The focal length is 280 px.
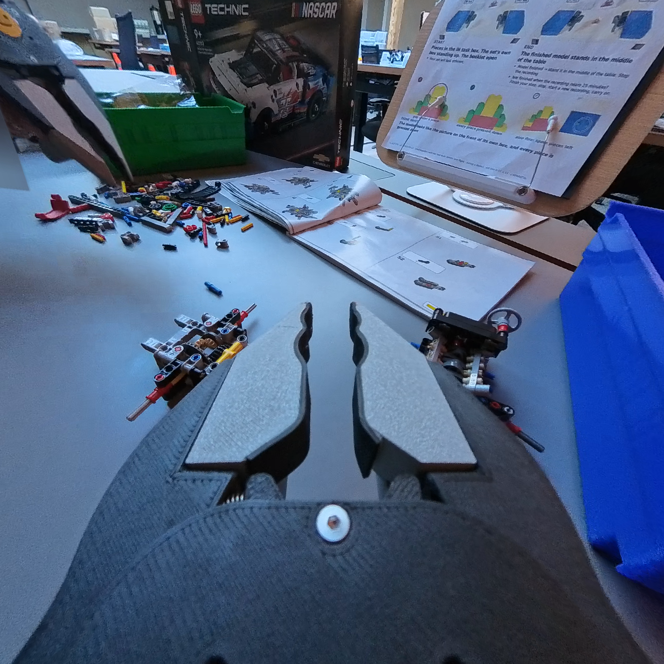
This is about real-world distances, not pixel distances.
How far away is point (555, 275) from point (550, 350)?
0.15m

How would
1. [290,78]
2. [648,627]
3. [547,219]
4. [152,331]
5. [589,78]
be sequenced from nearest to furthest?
[648,627] < [152,331] < [589,78] < [547,219] < [290,78]

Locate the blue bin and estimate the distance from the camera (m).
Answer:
(618, 395), 0.168 m

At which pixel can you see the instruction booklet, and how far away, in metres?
(395,251), 0.368 metres

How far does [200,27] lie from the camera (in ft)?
1.93

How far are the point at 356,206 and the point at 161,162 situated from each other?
0.40m

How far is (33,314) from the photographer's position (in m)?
0.26

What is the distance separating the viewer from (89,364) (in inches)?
8.78

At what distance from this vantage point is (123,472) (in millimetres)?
62

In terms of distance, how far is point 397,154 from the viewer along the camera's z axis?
1.532 feet

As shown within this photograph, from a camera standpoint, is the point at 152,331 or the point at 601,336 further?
the point at 152,331

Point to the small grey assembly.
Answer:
(195, 347)

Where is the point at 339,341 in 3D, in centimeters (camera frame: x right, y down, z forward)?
(0.7, 0.8, 25.7)

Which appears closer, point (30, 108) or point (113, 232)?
point (30, 108)

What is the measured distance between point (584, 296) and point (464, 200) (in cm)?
33.4

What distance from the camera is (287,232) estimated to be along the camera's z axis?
395mm

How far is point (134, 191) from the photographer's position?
476 mm

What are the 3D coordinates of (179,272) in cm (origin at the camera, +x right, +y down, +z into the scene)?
(-17.5, -6.8, 32.0)

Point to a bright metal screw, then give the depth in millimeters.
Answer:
(332, 523), 52 millimeters

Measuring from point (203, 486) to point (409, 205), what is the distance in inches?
21.25

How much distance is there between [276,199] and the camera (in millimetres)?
466
